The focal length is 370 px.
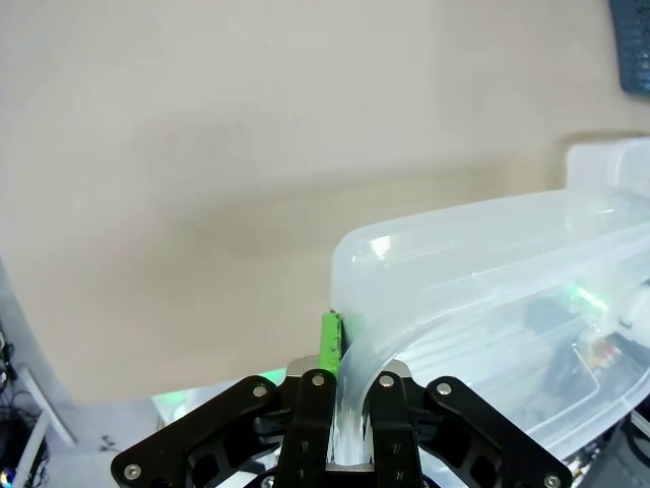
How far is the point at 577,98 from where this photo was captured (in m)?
0.390

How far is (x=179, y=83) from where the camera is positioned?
0.951 ft

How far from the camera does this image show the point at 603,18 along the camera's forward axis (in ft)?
1.178

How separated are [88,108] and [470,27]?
0.398 metres

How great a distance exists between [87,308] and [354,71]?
364 mm

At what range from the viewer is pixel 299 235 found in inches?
14.28

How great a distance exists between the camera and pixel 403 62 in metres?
0.329

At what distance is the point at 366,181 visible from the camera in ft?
1.185

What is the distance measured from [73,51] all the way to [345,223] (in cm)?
32.4

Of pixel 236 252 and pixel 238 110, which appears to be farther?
pixel 236 252

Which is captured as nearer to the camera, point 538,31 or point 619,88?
point 538,31

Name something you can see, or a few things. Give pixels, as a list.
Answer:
- big tub (477, 244)

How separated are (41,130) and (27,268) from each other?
5.76 inches

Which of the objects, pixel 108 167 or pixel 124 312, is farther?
pixel 124 312

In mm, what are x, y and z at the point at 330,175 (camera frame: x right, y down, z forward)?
(5, -71, 351)

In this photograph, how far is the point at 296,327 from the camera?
395 mm

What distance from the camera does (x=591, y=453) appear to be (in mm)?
857

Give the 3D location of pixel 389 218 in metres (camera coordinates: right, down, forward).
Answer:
(0.067, -0.033, 0.379)
